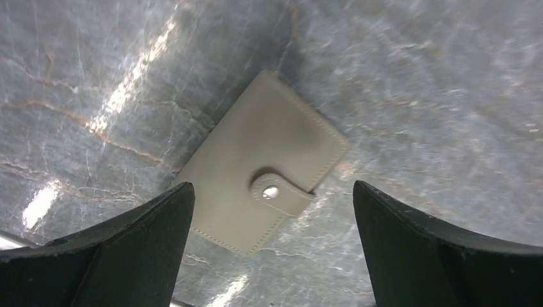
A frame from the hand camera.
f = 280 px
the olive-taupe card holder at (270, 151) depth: 17.4 centimeters
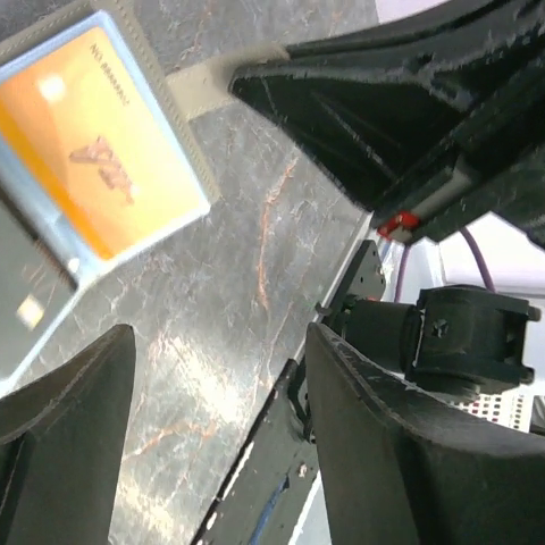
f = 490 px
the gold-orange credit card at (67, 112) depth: 18.9 centimeters
